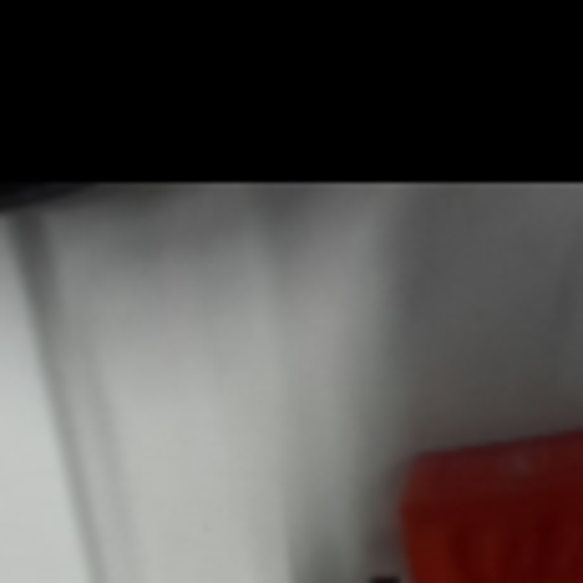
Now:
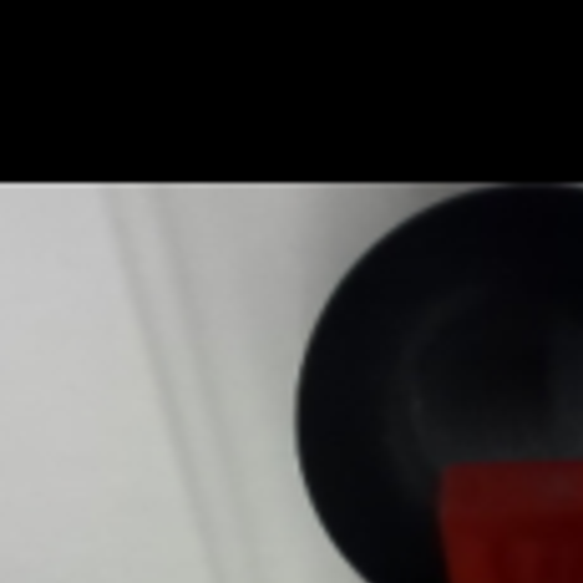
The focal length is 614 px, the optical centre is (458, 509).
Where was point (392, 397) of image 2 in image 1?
out of view
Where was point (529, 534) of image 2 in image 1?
moved
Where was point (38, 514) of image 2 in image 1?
out of view
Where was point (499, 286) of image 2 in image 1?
out of view
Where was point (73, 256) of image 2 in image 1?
out of view
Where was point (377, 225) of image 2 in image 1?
out of view
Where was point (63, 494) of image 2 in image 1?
out of view
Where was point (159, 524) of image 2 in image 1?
out of view
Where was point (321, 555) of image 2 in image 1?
out of view
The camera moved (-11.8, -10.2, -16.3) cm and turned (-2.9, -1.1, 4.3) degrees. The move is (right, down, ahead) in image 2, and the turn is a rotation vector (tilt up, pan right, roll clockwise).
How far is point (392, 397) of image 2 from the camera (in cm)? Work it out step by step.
Match in image 1: out of view, so can't triangulate
Estimated depth ~ 27.6 cm
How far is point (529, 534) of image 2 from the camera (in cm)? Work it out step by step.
Match in image 1: it moved, so can't triangulate
Estimated depth ~ 12.1 cm
